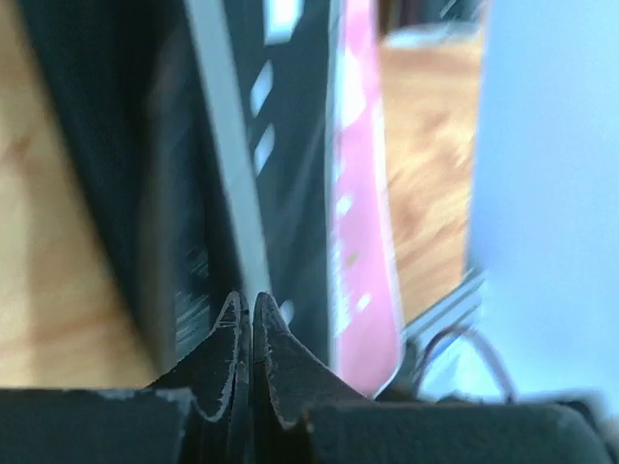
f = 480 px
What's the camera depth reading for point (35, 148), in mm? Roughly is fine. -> 180 mm
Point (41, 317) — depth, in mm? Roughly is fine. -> 191 mm
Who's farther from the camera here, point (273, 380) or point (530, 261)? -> Point (530, 261)
